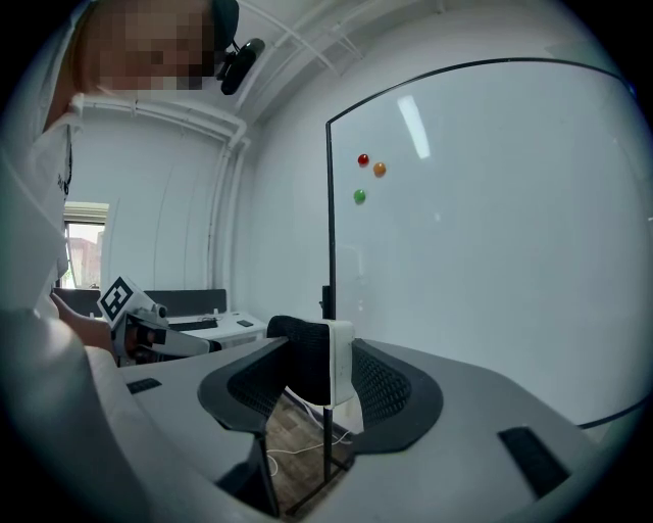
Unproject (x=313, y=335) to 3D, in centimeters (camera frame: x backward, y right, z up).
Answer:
(-10.2, -0.8, -5.0)

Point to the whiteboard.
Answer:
[491,255]

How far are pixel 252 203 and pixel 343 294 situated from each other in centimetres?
186.4

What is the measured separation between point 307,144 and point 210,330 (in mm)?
1679

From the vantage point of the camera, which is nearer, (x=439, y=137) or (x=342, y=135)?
(x=439, y=137)

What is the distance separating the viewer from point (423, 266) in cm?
26.2

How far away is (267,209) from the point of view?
1.46 meters

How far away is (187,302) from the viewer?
1.13 metres

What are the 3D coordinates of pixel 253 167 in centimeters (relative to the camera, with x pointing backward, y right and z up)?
(-179.4, -97.5, 131.5)

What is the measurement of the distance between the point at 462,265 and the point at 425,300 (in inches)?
3.66

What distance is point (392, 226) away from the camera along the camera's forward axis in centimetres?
30.7

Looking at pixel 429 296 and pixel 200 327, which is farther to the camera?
pixel 200 327

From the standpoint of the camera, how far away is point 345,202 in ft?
1.29

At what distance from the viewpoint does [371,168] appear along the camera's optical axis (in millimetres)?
340

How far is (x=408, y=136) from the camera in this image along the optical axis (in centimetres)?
27.2

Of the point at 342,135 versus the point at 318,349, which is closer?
the point at 318,349

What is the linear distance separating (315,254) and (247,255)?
1.11 m

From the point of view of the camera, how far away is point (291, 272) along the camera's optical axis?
1135mm
